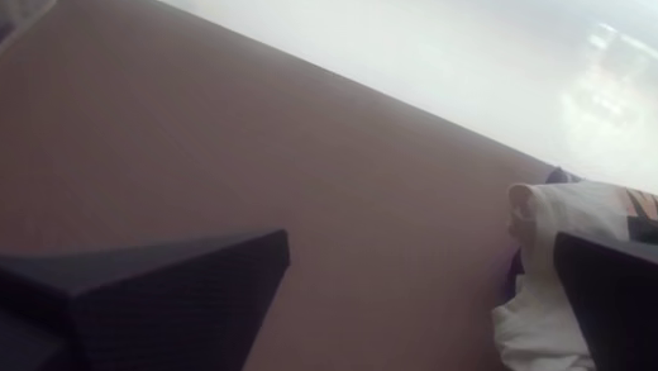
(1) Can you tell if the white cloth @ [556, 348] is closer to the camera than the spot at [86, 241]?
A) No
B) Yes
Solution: B)
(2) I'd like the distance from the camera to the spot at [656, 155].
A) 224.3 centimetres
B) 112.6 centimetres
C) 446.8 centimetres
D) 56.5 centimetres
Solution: D)
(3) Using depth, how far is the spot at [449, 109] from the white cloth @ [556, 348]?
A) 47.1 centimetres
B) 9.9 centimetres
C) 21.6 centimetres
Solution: A)
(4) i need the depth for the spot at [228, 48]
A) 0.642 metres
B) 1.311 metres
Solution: A)
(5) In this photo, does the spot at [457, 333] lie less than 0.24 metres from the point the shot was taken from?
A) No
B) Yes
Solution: A)
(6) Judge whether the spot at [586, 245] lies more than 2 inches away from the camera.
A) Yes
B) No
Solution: A)
